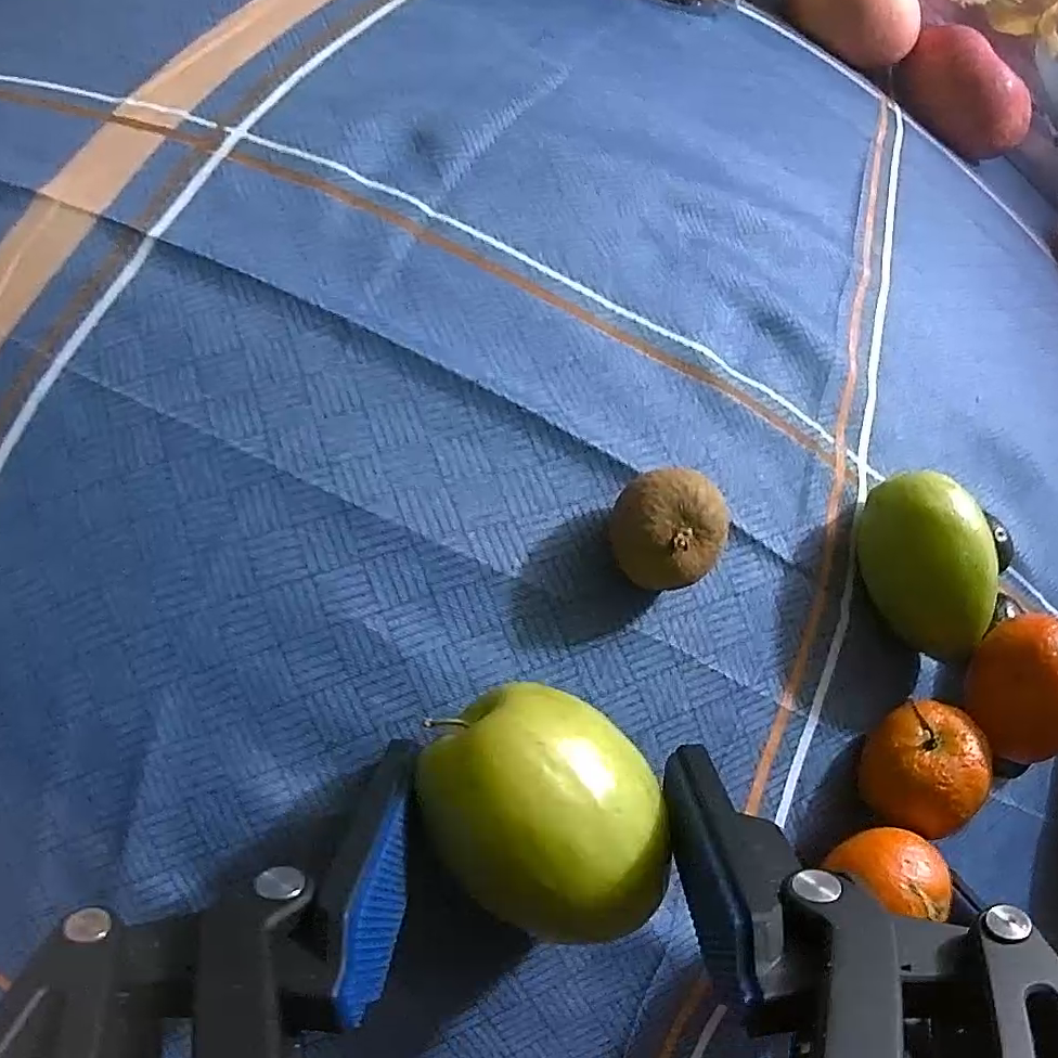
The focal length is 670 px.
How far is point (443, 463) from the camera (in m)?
0.140
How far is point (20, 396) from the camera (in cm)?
11.3
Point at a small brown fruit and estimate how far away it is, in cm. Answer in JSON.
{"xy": [669, 516], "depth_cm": 13.1}
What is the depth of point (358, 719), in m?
0.126
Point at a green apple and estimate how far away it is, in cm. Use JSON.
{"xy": [542, 810], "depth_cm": 9.7}
